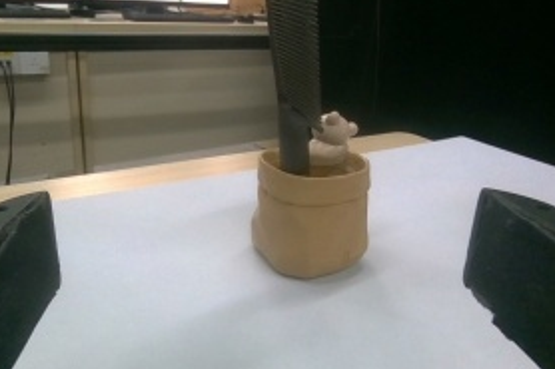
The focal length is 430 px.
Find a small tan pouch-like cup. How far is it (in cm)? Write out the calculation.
Position in the image: (310, 216)
Endpoints: (256, 212), (366, 218)
Size in pixels = √((366 - 256)² + (218 - 212)²) = 110 px
Physical size ≈ 7.5 cm
Distance from the camera = focal length × physical size / size in pixels = 430 × 7.5 / 110 = 29.3 cm
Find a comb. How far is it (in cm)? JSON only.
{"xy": [284, 22], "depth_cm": 22.5}
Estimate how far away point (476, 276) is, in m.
0.086
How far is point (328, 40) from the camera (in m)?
1.354
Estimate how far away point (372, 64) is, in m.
1.437
